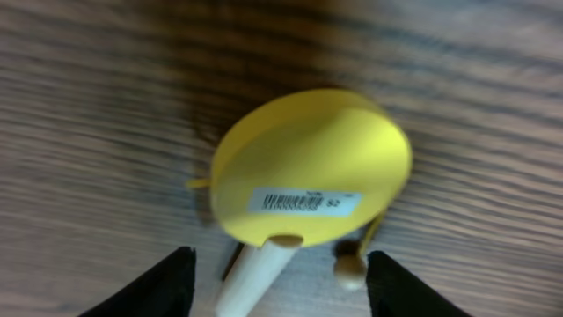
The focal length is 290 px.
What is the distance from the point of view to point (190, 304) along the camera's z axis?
91mm

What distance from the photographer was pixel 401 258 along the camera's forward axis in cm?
10.5

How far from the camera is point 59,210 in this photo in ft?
0.344

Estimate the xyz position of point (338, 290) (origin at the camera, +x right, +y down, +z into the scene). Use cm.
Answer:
(2.3, 5.5, 11.9)

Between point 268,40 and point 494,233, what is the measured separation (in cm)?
9.5

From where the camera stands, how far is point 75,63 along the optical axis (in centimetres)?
7.2

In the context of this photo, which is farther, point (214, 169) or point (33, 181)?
point (33, 181)

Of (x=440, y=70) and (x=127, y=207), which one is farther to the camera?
(x=127, y=207)

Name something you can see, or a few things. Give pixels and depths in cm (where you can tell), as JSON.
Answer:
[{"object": "pale wooden handle", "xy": [255, 277], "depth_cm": 9.3}, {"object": "string", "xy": [373, 231]}, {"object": "yellow round drum toy", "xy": [312, 176], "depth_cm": 6.5}]

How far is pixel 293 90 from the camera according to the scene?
2.83 inches

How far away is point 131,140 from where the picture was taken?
0.085m

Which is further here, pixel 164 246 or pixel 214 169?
pixel 164 246

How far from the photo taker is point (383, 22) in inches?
2.43

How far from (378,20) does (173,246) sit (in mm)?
103

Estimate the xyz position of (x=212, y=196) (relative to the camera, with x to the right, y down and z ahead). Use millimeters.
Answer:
(-16, 9, 66)

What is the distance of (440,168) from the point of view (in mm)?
82

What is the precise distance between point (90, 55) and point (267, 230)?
2.49 inches

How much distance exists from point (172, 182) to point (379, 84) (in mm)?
69
